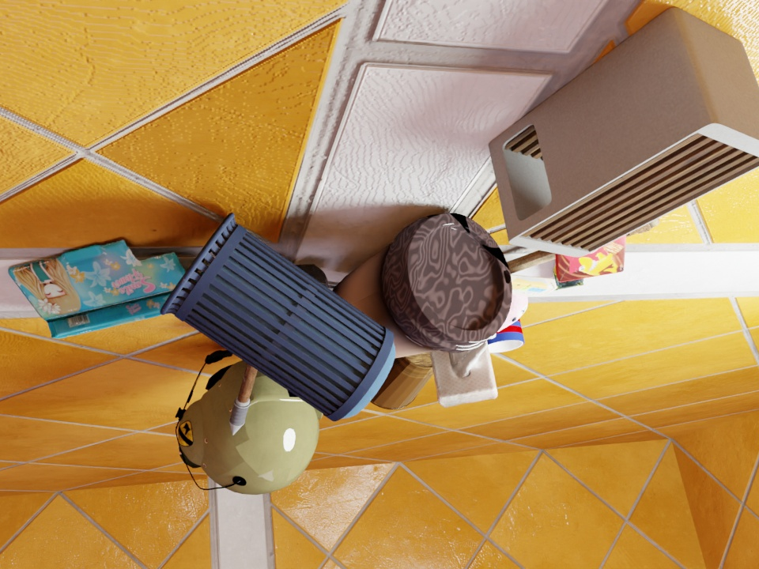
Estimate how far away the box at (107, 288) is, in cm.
94.2
